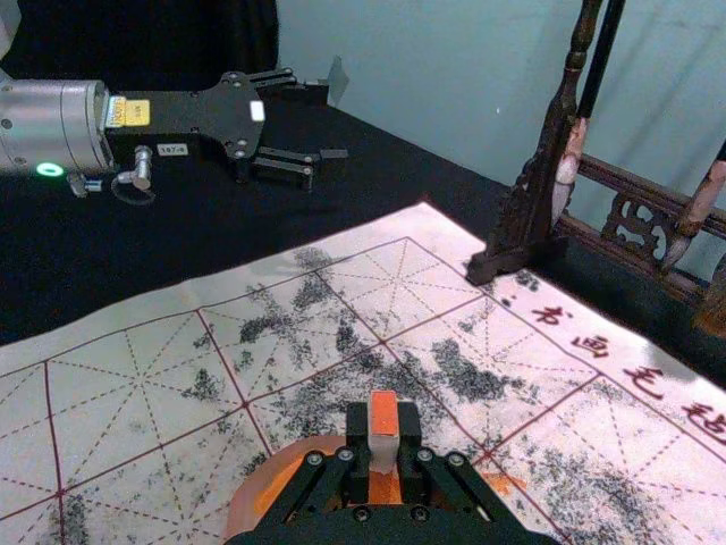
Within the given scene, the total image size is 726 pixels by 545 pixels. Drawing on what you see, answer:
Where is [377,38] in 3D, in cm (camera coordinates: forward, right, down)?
(59.7, 2.3, -31.5)

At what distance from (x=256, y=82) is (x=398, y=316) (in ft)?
0.636

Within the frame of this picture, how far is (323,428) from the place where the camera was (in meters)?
0.252

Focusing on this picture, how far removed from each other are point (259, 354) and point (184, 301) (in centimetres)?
8.6

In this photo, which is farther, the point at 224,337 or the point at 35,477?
the point at 224,337

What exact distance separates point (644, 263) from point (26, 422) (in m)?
0.378

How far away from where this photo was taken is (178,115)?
280 millimetres

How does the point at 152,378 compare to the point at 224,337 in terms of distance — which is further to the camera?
the point at 224,337

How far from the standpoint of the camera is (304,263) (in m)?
0.379

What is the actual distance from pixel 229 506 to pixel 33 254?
311 mm

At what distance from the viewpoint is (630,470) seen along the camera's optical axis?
0.228 meters

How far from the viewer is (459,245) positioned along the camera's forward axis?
1.311 ft

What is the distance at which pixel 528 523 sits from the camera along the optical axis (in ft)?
0.685

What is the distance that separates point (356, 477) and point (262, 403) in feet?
0.472

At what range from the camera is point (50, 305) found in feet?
1.088

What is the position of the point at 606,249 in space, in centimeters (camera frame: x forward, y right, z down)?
(29.3, 16.3, -1.6)

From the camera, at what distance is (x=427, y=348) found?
0.986 ft

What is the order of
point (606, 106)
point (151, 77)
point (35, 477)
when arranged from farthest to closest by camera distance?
point (151, 77), point (606, 106), point (35, 477)

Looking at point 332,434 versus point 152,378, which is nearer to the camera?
point 332,434

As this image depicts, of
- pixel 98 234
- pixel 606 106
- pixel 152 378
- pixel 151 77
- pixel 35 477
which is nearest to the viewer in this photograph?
pixel 35 477

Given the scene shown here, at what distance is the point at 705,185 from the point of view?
22.5 centimetres

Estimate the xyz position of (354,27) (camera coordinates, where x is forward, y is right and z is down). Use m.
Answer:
(0.631, -0.008, -0.348)

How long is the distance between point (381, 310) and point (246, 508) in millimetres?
166
